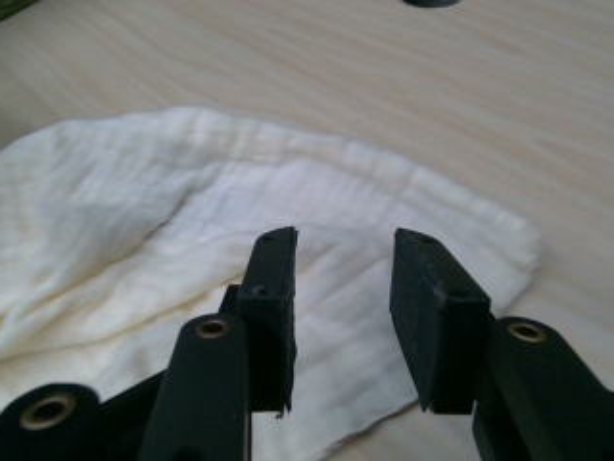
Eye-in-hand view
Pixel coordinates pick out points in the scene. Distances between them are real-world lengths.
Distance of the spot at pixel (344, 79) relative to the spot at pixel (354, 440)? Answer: About 184 mm.
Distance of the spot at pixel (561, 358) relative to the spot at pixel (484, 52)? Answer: About 220 mm.
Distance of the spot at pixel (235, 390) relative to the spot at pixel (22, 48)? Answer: About 346 mm.
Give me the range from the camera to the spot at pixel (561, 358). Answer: About 61 mm.
